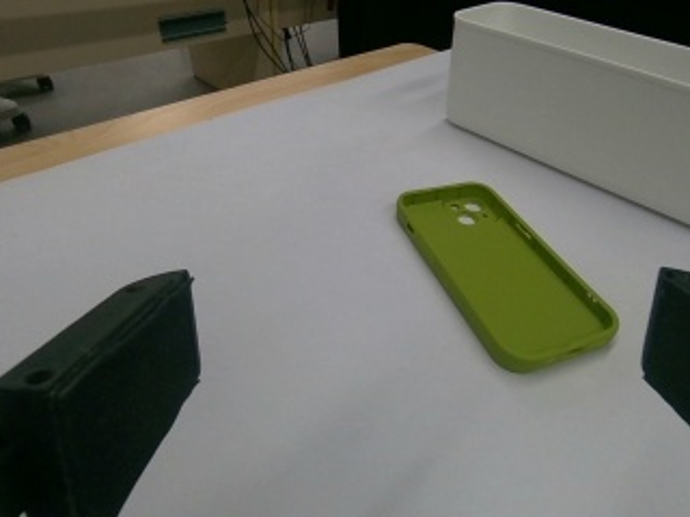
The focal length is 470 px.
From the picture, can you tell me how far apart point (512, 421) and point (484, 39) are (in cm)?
29.9

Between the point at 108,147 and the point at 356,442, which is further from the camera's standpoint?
the point at 108,147

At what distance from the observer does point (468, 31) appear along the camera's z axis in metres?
0.375

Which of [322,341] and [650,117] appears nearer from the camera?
[322,341]

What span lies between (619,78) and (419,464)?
289mm

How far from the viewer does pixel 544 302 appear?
0.264 meters

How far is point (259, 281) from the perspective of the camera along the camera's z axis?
0.275 meters

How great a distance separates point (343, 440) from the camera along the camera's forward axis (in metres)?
0.202

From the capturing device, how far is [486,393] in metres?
0.221

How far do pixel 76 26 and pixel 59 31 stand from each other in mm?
43

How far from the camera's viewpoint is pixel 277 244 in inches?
11.80

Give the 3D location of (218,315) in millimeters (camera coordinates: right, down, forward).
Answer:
(-67, 31, 254)

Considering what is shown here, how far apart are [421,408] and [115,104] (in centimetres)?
193.8

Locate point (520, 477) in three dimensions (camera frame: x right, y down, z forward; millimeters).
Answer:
(73, 91, 190)

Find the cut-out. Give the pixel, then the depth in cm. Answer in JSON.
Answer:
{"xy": [466, 218], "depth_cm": 32.9}

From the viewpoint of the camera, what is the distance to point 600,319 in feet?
0.831

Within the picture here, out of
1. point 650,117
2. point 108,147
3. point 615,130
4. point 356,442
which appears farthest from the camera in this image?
point 108,147

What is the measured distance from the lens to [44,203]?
32.3 cm
